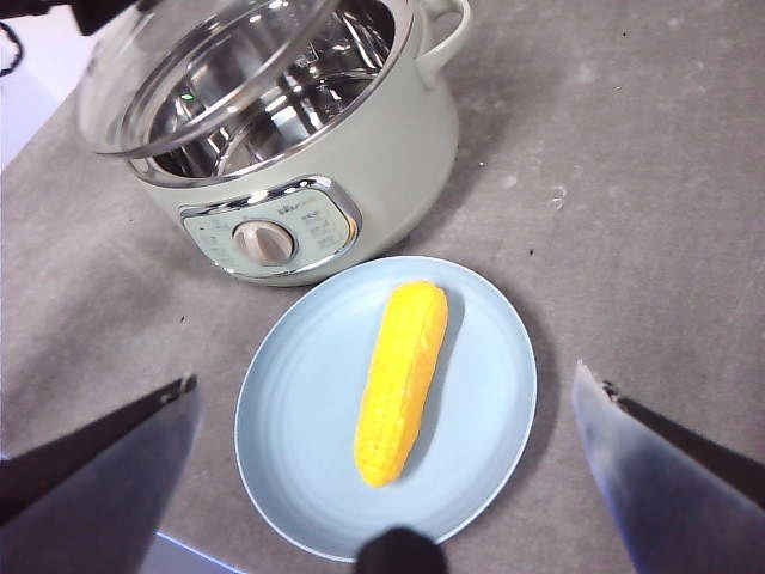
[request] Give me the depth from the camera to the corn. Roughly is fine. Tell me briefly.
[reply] I'd say 32 centimetres.
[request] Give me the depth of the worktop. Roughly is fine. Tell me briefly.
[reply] I'd say 37 centimetres.
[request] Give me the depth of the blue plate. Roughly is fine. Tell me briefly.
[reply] I'd say 32 centimetres.
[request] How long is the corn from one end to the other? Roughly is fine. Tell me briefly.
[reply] I make the corn about 13 centimetres.
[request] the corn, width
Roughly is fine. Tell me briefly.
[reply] Roughly 4 centimetres.
